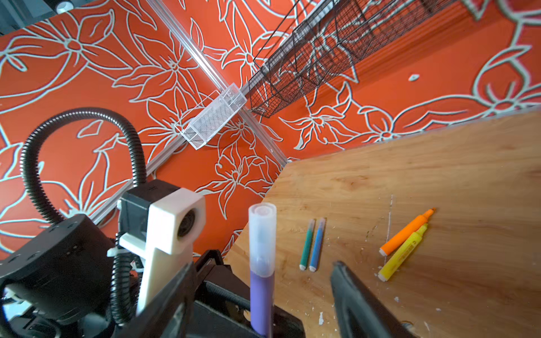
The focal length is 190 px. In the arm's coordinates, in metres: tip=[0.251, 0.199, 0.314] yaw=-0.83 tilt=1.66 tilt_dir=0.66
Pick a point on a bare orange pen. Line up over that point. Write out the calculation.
Bare orange pen: pixel (406, 231)
Where the gripper would land: below the image
Offset right in the image ≈ 0.108 m
Offset up in the image ≈ 0.210 m
Image right, in the arm's axes = (cos(yaw), sin(yaw)) = (cos(-0.83), sin(-0.83)) = (0.675, -0.738)
Image up, in the arm's axes = (-sin(yaw), cos(yaw)) = (0.738, 0.675)
Move = offset right × image right + offset up × image up = 0.108 × (0.675, -0.738) + 0.210 × (0.738, 0.675) = (0.228, 0.062) m
Target = tip + move = (0.251, 0.199) + (0.228, 0.062) = (0.479, 0.261) m
Length of the move = √(0.228² + 0.062²) = 0.236 m
Lined up before the move (within 0.02 m)? 0.236 ≥ 0.02, so no
